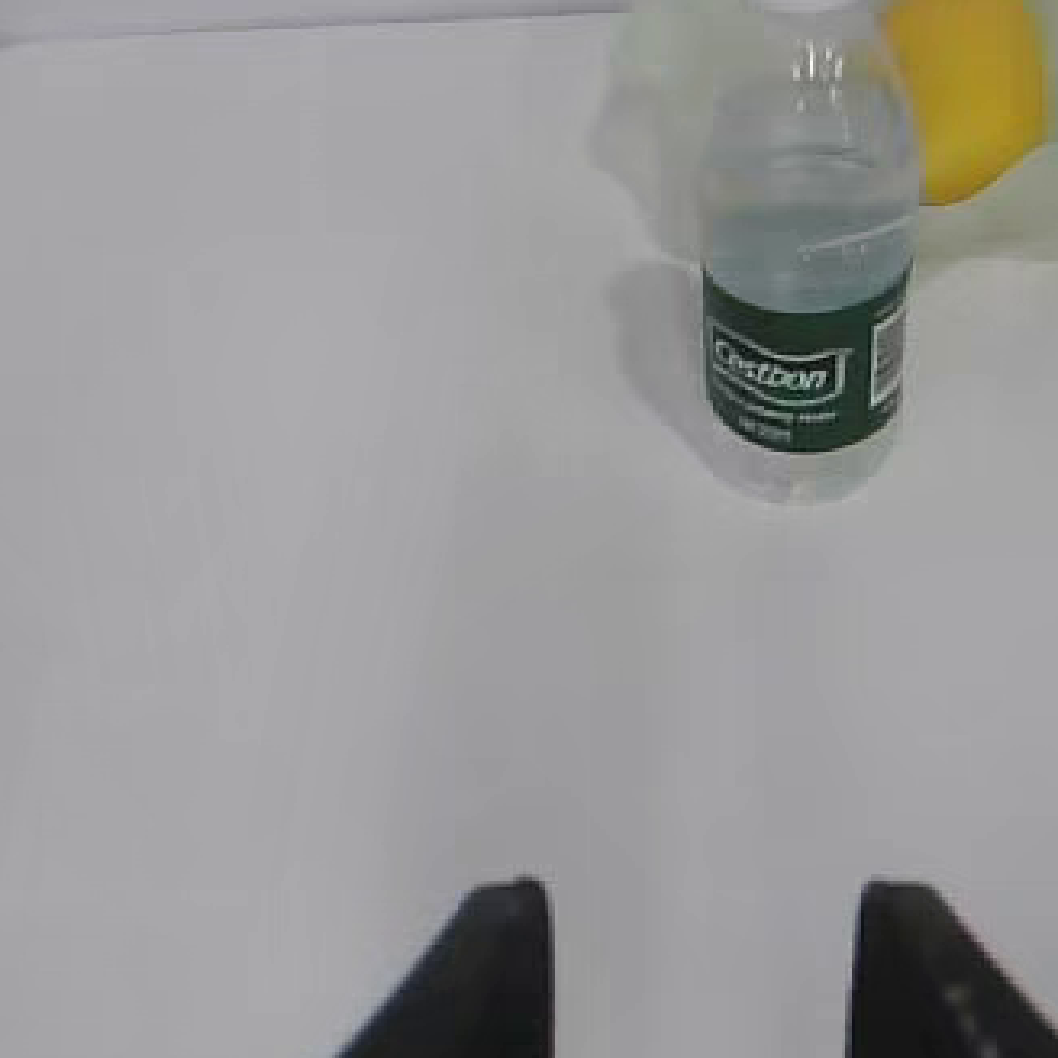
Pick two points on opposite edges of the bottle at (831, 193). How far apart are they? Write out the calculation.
Real size ≈ 5.6 cm
Endpoints: (701, 193), (917, 193)
Size in pixels = 917 − 701 = 216 px
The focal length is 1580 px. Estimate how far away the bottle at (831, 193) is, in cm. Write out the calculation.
Distance from the camera = focal length × real size / size in pixels = 1580 × 5.6 / 216 = 41.0 cm
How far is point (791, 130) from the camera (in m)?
0.39
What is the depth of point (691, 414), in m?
0.50
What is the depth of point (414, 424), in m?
0.51
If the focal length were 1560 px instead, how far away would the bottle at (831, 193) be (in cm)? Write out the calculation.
Distance from the camera = focal length × real size / size in pixels = 1560 × 5.6 / 216 = 40.4 cm
